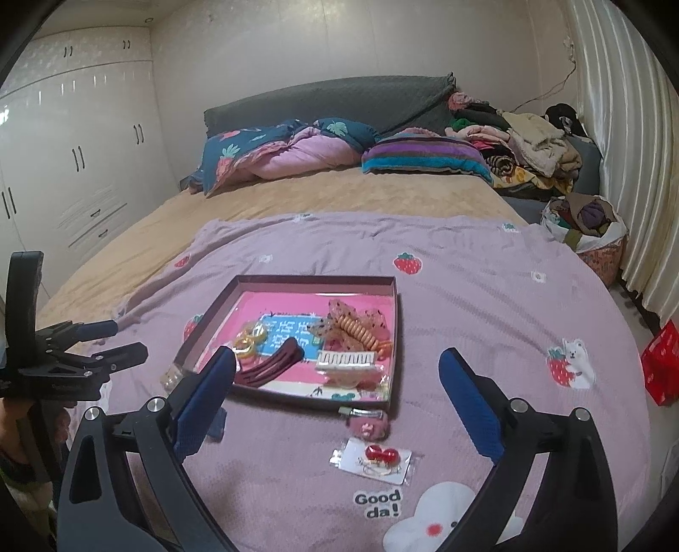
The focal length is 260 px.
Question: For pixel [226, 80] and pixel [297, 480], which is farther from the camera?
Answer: Pixel [226, 80]

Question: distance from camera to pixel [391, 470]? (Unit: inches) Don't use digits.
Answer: Eight inches

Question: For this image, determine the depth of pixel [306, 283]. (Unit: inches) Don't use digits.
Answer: Eighteen inches

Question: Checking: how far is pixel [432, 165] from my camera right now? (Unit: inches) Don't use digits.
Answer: Forty-one inches

